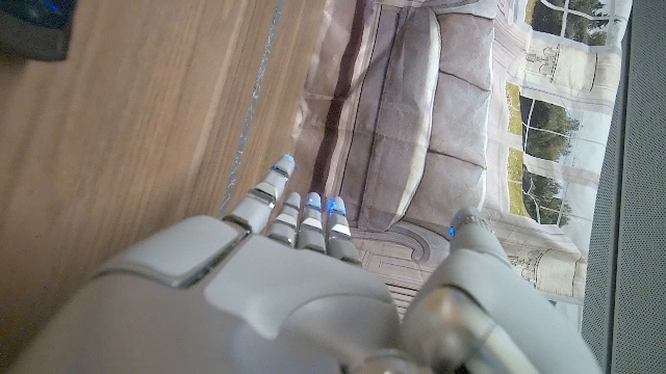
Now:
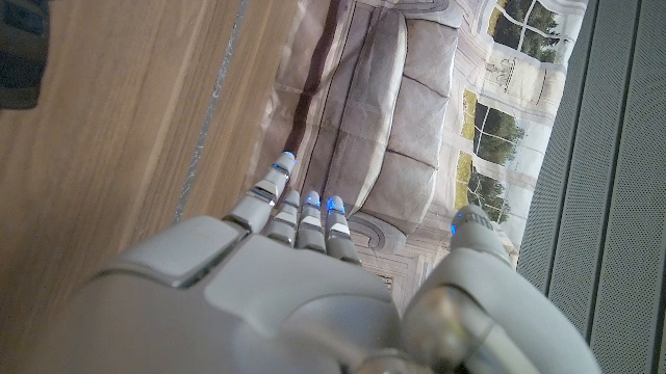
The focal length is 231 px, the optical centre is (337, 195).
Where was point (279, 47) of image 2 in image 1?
[307, 57]
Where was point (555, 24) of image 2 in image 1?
[601, 5]
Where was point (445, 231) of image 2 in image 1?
[500, 238]
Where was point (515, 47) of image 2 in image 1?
[558, 33]
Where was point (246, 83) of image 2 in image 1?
[280, 87]
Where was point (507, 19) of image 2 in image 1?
[545, 5]
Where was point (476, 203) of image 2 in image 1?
[530, 204]
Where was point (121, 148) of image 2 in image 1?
[164, 143]
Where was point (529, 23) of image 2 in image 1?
[570, 7]
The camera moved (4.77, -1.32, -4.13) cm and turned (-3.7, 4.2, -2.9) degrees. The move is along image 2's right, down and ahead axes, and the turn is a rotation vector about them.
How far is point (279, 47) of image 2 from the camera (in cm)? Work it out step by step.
In image 1: (307, 57)
Lens distortion: small, but non-square pixels can throw off triangulation
Depth ≈ 54.1 cm
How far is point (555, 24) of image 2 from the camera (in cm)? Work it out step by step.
In image 1: (601, 5)
Lens distortion: small, but non-square pixels can throw off triangulation
Depth ≈ 72.5 cm
